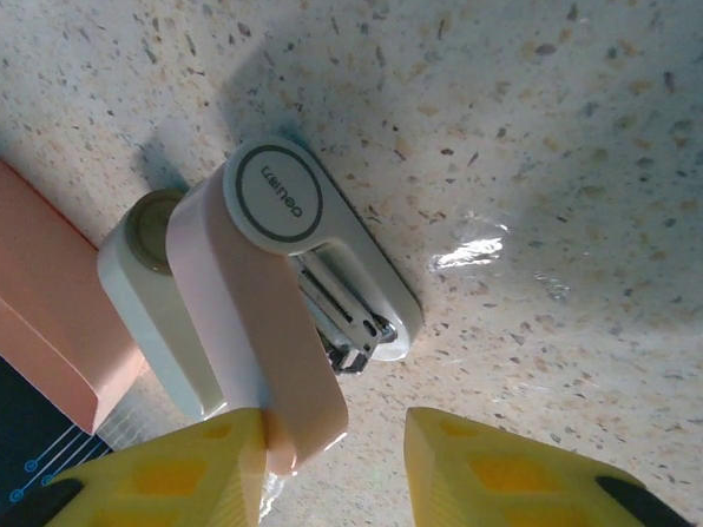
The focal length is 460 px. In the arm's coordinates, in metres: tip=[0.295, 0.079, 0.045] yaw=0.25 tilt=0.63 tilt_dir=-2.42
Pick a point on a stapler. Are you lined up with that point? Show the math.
Stapler: pixel (295, 300)
Where the gripper would land, going straight down: (334, 429)
Gap right in the image ≈ -0.016 m
Gap up in the image ≈ 0.019 m
Image right, in the arm's axes = (cos(yaw), sin(yaw)) = (cos(0.25), sin(0.25)) = (0.969, 0.247)
Image up, in the arm's axes = (-sin(yaw), cos(yaw)) = (-0.247, 0.969)
Move = gap right × image right + gap up × image up = -0.016 × (0.969, 0.247) + 0.019 × (-0.247, 0.969) = (-0.020, 0.014) m
Goal = tip + move = (0.295, 0.079) + (-0.020, 0.014) = (0.275, 0.093) m
Distance to move = √((-0.020)² + 0.014²) = 0.024 m
Lined up (within 0.02 m)? 0.024 ≥ 0.02, so no
